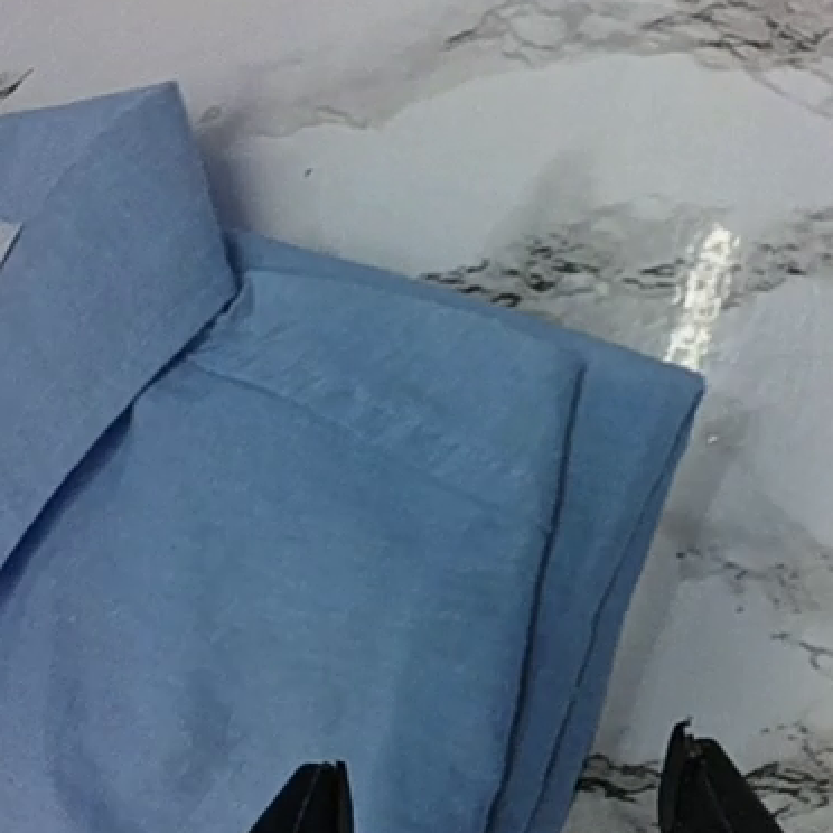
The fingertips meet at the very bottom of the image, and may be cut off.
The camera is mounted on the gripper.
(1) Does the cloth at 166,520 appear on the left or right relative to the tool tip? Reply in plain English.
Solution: I'd say left.
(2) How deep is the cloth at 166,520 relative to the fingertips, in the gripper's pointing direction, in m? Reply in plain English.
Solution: Estimated 0.041 m.
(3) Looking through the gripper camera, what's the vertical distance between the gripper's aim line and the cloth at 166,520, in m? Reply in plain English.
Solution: Go 0.017 m up.
